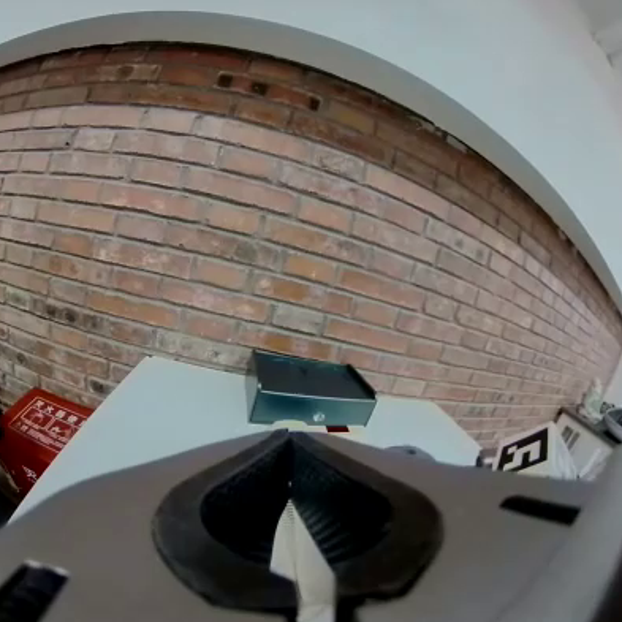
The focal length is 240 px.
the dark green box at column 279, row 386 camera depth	41 cm
